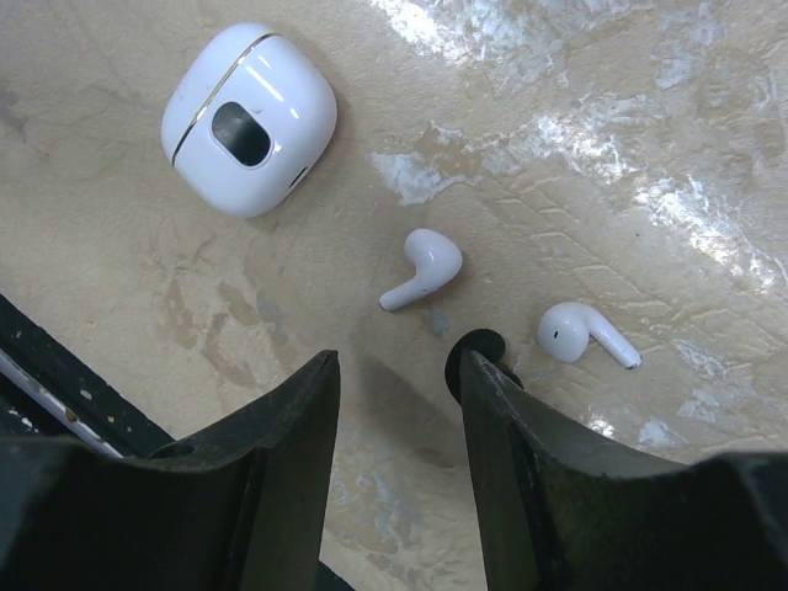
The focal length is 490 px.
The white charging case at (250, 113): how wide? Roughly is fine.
About 4cm.
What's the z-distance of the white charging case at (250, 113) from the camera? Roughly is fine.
About 14cm.
